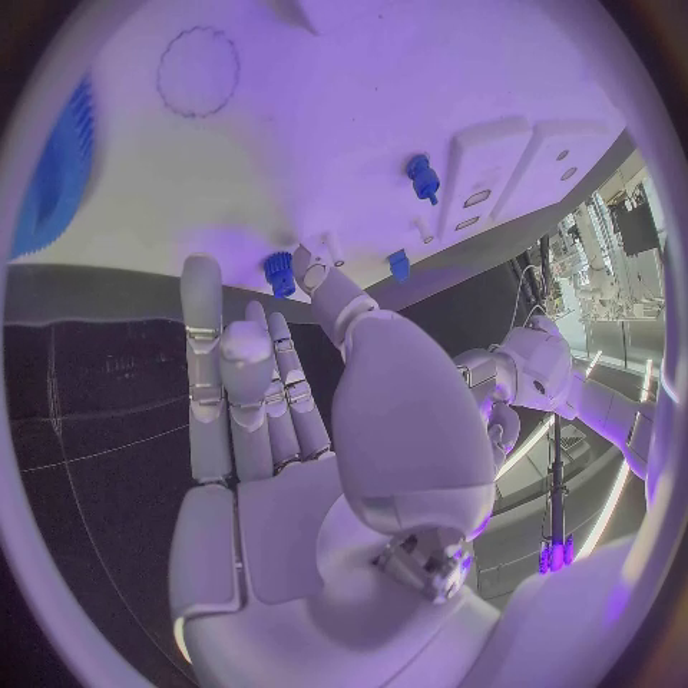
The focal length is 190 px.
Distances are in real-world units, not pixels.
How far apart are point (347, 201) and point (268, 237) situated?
0.049 meters

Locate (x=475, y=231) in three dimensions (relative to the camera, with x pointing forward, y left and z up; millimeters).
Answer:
(179, -161, 105)

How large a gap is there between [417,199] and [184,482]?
2.267 feet

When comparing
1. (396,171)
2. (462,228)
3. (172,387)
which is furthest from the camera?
(172,387)

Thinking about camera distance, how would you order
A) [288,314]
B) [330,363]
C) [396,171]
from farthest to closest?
[330,363]
[288,314]
[396,171]

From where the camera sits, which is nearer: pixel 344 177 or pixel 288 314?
pixel 344 177

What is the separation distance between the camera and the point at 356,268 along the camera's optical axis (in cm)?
19.3

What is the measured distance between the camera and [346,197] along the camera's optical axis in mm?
96

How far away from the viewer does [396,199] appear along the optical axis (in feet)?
0.358

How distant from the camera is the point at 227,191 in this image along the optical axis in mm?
64

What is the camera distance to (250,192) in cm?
7.0

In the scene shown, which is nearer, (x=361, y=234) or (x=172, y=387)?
(x=361, y=234)

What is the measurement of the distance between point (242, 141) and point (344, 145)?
1.61 inches

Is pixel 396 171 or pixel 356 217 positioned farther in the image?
pixel 356 217

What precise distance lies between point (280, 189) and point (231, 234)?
0.034 metres

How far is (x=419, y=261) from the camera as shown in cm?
23.6

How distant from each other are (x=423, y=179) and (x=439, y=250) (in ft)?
0.531

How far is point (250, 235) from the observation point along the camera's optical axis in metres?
0.095

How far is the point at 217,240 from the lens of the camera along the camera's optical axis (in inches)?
3.39

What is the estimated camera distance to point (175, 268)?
86 mm

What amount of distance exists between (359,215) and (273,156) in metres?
0.068

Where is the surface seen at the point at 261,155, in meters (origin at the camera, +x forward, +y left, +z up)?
(0.057, 0.029, 0.057)

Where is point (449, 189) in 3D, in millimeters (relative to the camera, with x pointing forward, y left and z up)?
(102, -75, 83)
